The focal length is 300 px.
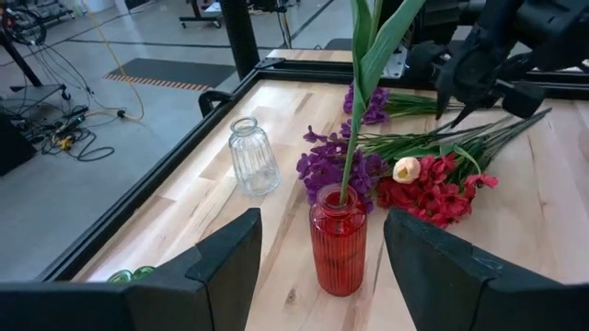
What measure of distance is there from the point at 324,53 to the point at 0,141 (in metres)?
2.419

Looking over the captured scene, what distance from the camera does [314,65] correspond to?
0.714m

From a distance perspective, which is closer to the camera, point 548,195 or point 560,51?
point 560,51

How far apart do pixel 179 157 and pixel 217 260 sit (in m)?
0.499

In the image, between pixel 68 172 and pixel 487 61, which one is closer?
pixel 487 61

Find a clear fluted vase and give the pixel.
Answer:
(253,157)

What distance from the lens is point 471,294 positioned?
2.41 inches

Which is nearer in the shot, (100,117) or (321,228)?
(321,228)

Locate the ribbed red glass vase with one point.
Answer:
[338, 236]

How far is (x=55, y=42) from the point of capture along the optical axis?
4065mm

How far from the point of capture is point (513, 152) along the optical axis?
443 millimetres

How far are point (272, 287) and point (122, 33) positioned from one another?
4.981 meters

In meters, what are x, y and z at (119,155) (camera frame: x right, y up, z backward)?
(-1.235, 0.087, -2.053)

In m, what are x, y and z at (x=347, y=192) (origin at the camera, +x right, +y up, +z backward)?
(0.043, -0.021, -0.253)

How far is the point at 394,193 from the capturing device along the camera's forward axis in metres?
0.377

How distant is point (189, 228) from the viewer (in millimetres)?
415

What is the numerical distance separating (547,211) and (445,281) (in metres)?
0.399

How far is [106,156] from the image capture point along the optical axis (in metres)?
2.063

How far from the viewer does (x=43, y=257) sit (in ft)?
4.891
